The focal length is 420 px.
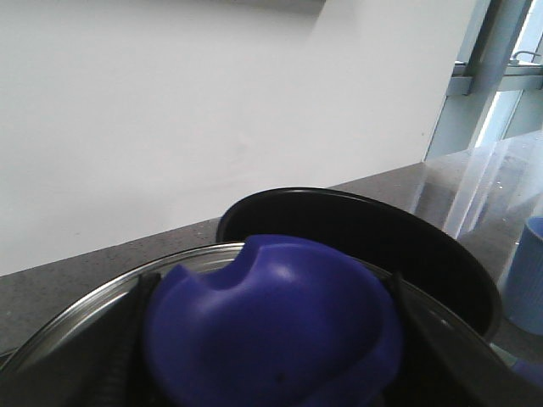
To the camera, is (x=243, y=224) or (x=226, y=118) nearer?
(x=243, y=224)

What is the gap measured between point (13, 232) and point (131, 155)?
0.12 m

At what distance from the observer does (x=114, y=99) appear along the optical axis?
379 mm

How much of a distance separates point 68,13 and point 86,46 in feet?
0.09

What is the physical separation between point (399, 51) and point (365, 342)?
0.61m

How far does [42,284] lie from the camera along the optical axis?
1.271 feet

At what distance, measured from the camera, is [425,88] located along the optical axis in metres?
0.72

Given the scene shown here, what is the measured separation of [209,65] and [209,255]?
0.29m

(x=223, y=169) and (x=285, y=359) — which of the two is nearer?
(x=285, y=359)

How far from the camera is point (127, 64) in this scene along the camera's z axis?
1.222ft

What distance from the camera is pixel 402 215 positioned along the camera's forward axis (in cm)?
33.7

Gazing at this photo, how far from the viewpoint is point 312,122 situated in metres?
0.57

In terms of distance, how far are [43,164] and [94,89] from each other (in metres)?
0.08

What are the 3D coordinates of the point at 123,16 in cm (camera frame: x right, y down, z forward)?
(-12.4, -14.2, 35.2)

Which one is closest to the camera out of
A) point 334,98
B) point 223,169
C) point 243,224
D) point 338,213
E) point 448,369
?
point 448,369

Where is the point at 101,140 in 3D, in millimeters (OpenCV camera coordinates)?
(-158, -43, 389)

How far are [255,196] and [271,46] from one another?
0.23m

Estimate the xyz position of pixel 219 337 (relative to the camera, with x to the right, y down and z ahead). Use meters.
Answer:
(-0.010, 0.030, 0.083)

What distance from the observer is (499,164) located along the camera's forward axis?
90.2 cm

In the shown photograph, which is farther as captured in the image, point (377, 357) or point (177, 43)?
point (177, 43)

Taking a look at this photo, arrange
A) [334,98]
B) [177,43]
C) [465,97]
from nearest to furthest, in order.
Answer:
1. [177,43]
2. [334,98]
3. [465,97]

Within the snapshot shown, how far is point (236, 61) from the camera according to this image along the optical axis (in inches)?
17.52

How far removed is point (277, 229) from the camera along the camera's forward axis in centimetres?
33.8
